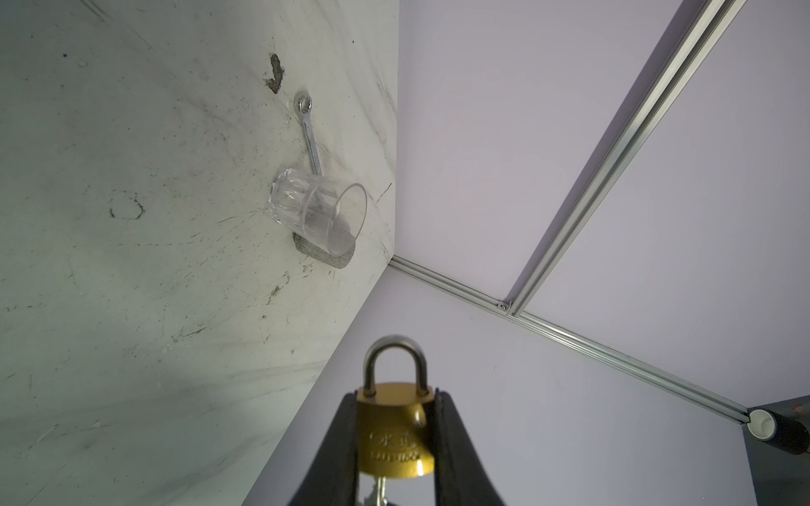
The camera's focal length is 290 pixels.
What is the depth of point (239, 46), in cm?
24.0
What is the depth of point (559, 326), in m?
0.779
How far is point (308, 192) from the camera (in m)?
0.308
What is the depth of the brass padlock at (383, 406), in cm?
8.5
